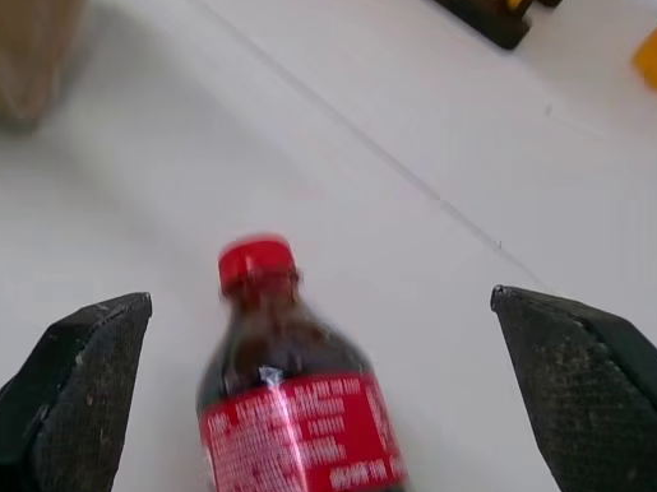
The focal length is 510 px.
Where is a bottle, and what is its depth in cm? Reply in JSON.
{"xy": [306, 468], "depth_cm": 12.3}
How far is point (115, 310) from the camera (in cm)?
8.7
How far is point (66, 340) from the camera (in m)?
0.073
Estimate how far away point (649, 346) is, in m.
0.070
